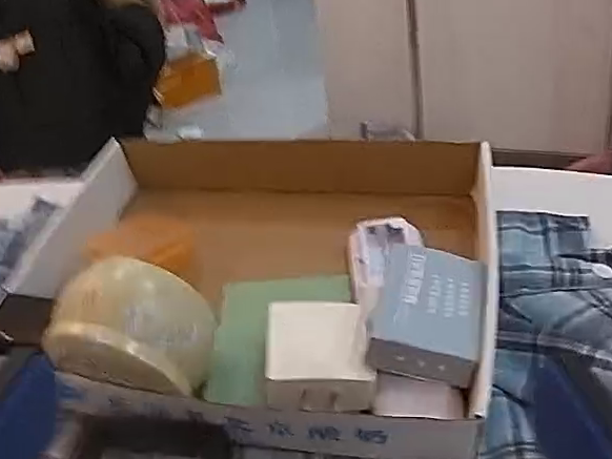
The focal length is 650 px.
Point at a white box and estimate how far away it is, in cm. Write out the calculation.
Location: (319, 366)
Opposite edges: (265, 354), (364, 357)
Size in pixels = √((364 − 265)² + (357 − 354)²) = 99 px
Real size ≈ 4.3 cm
Depth = focal length × real size ÷ size in pixels = 650 × 4.3 ÷ 99 = 28.2 cm
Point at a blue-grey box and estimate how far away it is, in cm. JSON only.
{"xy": [429, 308], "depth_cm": 27.1}
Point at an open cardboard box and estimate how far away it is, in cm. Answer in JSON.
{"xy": [292, 429], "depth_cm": 24.9}
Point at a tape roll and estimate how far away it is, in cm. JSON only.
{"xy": [135, 318], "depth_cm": 25.3}
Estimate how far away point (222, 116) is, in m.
2.261
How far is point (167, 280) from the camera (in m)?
0.271
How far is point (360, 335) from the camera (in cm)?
28.2
